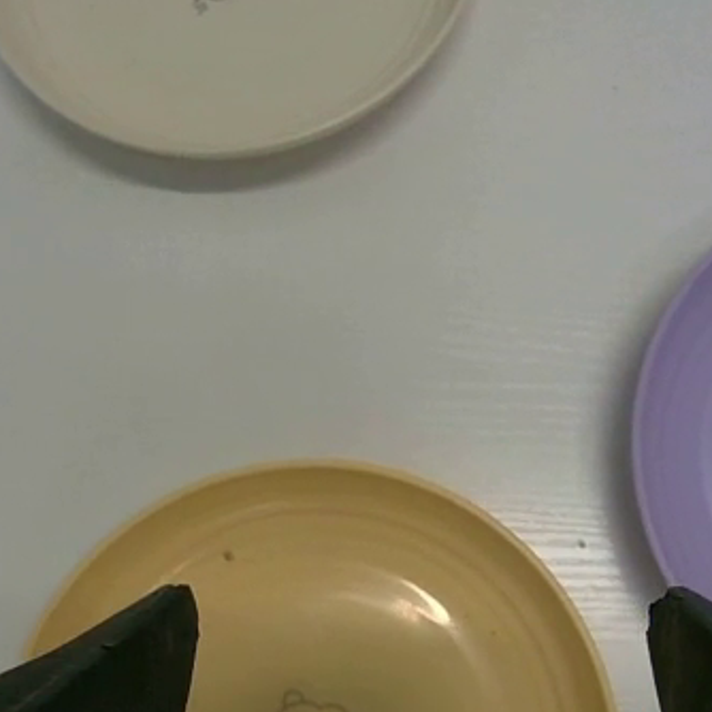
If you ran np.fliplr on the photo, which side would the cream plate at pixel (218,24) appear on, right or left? Right.
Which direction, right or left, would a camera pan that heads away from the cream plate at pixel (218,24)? Right.
